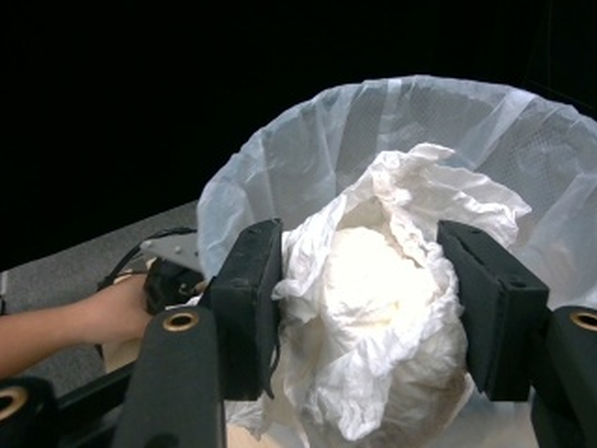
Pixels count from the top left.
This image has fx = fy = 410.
**How far is the lined bin at <583, 215> away from the crumpled white paper wad at <377, 308>? Report lengths in centimeters.**
20.2 cm

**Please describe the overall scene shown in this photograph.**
A dark gripper holds a wad of crumpled white material over a bin fitted with a translucent plastic liner. A person's hand and forearm are visible at the left, above a grey floor. The upper part of the background is almost entirely black.

**If you stretched a string from point <245, 264> straight to point <452, 99>, how long would it be? Report lengths in centimeters.**
24.5 cm

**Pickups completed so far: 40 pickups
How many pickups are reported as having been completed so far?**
40 pickups

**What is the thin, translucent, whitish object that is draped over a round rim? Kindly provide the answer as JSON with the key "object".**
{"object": "plastic bin liner"}

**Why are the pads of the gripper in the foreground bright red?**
They are black, not red.

**Is the lined bin at <583, 215> less than 32 cm out from the lens?**
yes

**From where this photo was taken, how far away is the crumpled white paper wad at <377, 308>? Report lengths in centimeters.**
8.5 cm

